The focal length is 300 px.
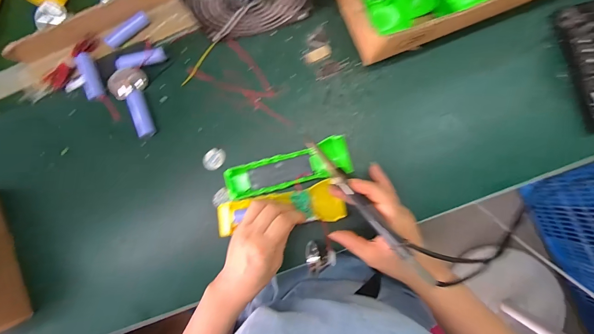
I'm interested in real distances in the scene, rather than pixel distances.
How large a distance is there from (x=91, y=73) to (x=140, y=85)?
8.6 cm

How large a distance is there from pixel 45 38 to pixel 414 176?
541mm

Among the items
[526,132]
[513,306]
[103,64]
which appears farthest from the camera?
[513,306]

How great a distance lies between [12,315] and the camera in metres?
0.393

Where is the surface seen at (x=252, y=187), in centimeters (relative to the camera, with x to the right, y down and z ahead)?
(-6.0, 2.7, 40.1)

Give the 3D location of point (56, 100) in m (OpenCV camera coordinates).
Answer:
(-0.366, -0.101, 0.454)

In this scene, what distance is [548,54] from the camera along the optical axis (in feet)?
1.251

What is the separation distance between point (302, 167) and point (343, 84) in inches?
5.03

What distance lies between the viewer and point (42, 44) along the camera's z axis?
42.2 cm

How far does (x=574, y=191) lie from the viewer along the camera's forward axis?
81.4 centimetres

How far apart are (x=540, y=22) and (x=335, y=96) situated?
27.6 cm

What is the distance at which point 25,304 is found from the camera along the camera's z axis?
0.409 m

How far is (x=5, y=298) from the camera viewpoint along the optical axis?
0.387m

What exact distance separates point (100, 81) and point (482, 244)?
113.7 cm

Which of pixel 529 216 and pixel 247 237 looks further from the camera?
pixel 529 216

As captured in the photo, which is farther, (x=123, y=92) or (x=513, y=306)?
(x=513, y=306)

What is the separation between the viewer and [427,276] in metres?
0.288

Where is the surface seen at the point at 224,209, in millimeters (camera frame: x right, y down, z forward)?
(-98, 57, 401)

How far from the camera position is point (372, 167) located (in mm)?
366

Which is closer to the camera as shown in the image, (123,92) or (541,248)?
(123,92)

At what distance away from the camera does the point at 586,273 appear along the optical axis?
2.863 feet

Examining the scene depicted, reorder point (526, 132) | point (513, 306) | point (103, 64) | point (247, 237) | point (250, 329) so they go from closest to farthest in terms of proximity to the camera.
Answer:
1. point (250, 329)
2. point (247, 237)
3. point (526, 132)
4. point (103, 64)
5. point (513, 306)

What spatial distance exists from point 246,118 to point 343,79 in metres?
0.146
